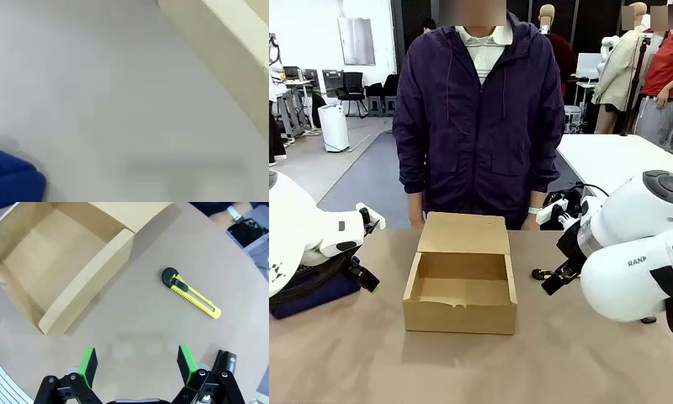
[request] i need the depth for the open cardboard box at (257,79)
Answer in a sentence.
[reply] The camera sees the open cardboard box at (257,79) at a depth of 0.19 metres.
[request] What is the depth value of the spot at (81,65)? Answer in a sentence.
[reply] The spot at (81,65) is at a depth of 0.27 metres.
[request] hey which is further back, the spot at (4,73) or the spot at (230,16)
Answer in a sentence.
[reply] Of the spot at (4,73) and the spot at (230,16), the one with the larger depth is the spot at (4,73).
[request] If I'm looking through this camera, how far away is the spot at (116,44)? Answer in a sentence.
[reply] The spot at (116,44) lies at roughly 0.27 metres from the camera.
